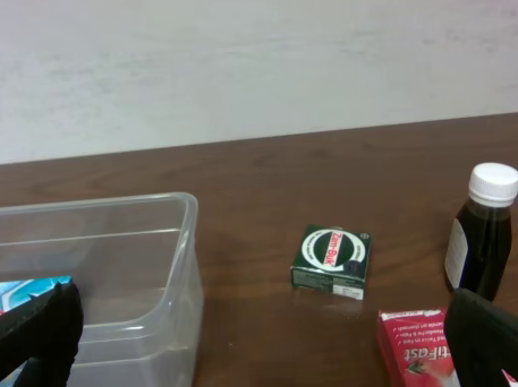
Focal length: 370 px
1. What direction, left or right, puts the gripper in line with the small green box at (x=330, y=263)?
Right!
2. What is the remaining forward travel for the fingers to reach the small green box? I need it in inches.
Approx. 7.3 inches.
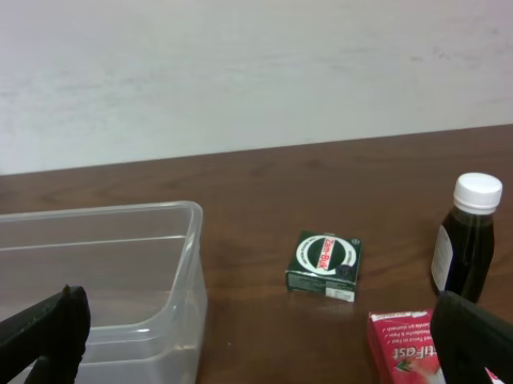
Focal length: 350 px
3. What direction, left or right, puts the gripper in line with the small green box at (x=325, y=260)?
Right!
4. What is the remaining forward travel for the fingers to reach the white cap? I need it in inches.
Approx. 6.0 inches.
